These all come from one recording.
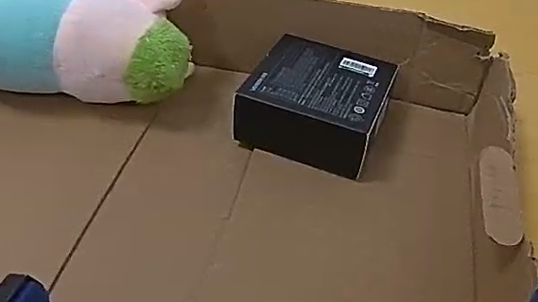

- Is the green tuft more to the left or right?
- Left
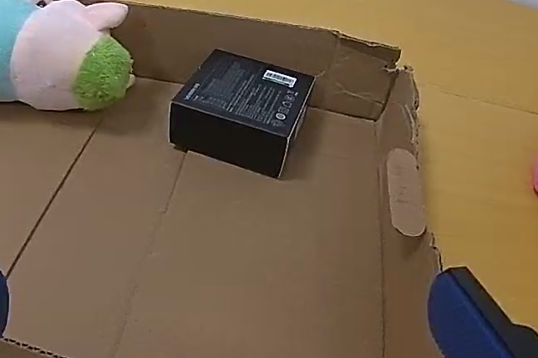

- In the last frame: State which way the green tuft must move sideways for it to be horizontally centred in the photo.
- Right
